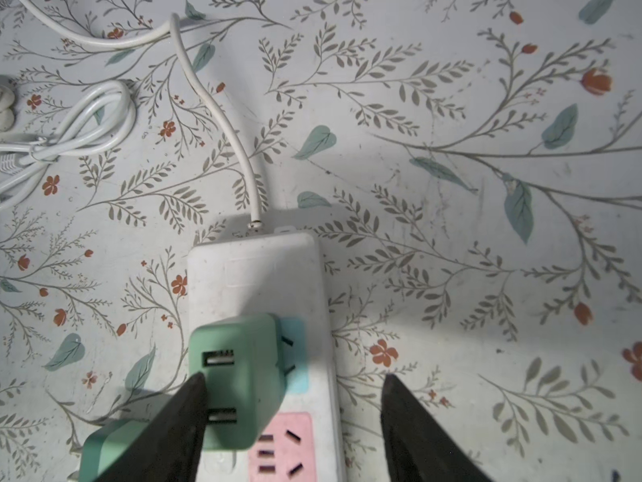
is the white power strip seen at (257, 271) more distant from the lens than point (122, 277)
A: No
B: Yes
A
is point (130, 98) more distant from the lens than point (350, 459)
A: No
B: Yes
B
is point (437, 465) more distant from the lens than point (45, 154)
A: No
B: Yes
A
dist the white power strip seen at (257, 271) to point (350, 459)?
A: 4.6 centimeters
B: 3.0 centimeters
C: 11.3 centimeters
D: 7.2 centimeters
C
How far away from the viewer does point (306, 118) sit?
A: 28.3 centimeters
B: 19.1 centimeters
B
Checking: how far is point (535, 399) from my camera right now?
A: 10.4 centimeters
B: 15.7 centimeters
B
